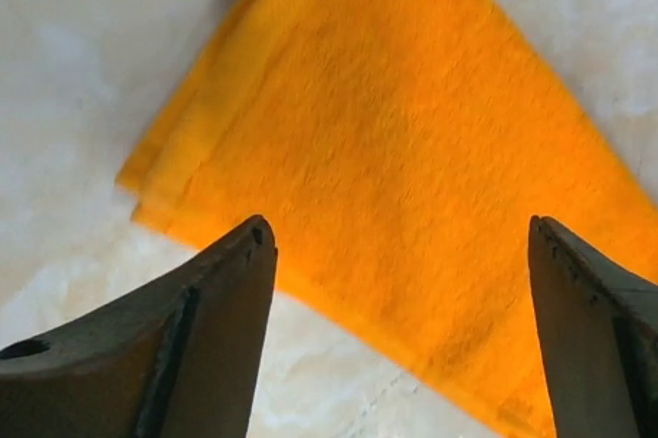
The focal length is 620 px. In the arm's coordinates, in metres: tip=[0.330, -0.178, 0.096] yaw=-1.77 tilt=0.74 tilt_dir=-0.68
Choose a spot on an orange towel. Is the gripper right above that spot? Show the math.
Orange towel: at (370, 120)
Spot straight below the gripper: (319, 167)
Error right in the picture ≈ 0.018 m
Error up in the picture ≈ 0.015 m
Picture right, in the arm's axes = (cos(yaw), sin(yaw)) = (cos(-1.77), sin(-1.77)) = (-0.198, -0.980)
Picture up, in the arm's axes = (-sin(yaw), cos(yaw)) = (0.980, -0.198)
Move = error right × picture right + error up × picture up = 0.018 × (-0.198, -0.980) + 0.015 × (0.980, -0.198) = (0.011, -0.021) m
New position = tip + move = (0.330, -0.178) + (0.011, -0.021) = (0.341, -0.199) m
Distance to move = √(0.011² + (-0.021)²) = 0.024 m
Lined up (within 0.02 m)? 0.024 ≥ 0.02, so no
